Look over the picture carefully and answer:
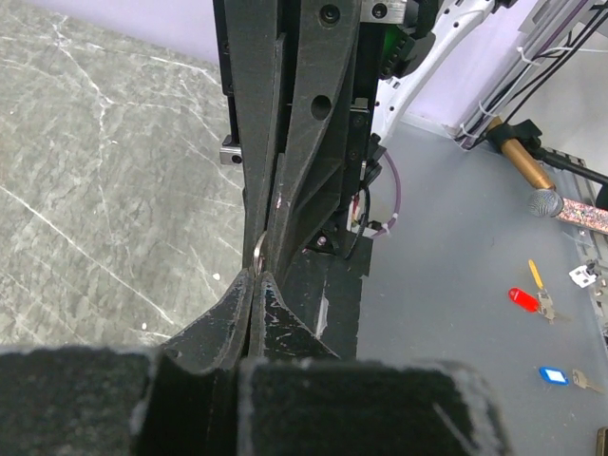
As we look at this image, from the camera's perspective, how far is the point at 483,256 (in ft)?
2.192

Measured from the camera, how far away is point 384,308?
560mm

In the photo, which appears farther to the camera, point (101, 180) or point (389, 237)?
point (389, 237)

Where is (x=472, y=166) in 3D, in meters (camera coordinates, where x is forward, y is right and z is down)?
(0.793, 0.315, -0.115)

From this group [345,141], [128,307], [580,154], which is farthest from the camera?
[580,154]

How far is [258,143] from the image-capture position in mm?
162

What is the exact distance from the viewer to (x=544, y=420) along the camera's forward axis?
1.767 ft

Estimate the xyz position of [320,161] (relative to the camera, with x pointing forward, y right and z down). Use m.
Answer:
(0.189, 0.007, -0.030)

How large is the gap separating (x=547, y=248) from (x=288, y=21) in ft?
2.345

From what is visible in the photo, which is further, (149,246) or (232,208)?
(232,208)

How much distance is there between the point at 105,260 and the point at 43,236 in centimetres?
8.3

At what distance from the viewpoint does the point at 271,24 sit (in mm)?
153

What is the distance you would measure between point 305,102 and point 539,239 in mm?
701

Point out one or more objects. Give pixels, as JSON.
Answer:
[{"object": "keyring", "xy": [257, 251]}]

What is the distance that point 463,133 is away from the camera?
0.816 m

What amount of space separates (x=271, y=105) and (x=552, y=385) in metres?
0.596

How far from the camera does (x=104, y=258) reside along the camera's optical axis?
486mm

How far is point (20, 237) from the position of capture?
469 mm
